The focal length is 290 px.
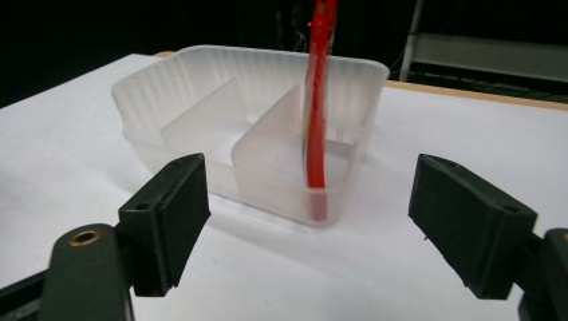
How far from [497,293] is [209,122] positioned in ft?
0.928

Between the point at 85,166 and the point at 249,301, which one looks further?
the point at 85,166

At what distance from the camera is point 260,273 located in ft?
0.691

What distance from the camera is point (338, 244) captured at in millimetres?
225

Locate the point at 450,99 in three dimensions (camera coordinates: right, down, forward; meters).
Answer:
(0.225, -0.083, 0.386)

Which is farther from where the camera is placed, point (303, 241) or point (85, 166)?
point (85, 166)

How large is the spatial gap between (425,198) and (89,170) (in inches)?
13.54

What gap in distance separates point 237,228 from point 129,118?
15.9 cm

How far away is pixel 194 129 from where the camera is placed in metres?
0.293

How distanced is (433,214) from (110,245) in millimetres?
88

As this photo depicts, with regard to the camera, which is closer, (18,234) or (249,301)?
(249,301)

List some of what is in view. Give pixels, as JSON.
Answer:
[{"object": "thin red strip", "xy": [318, 109]}]

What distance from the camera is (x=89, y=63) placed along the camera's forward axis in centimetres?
103.4

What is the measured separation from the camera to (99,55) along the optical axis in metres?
1.064

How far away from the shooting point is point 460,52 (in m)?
1.435

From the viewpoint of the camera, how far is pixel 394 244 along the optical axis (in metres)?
0.222

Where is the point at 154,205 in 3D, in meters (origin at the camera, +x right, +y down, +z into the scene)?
(-0.030, 0.010, 0.067)

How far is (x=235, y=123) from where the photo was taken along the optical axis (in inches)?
13.87
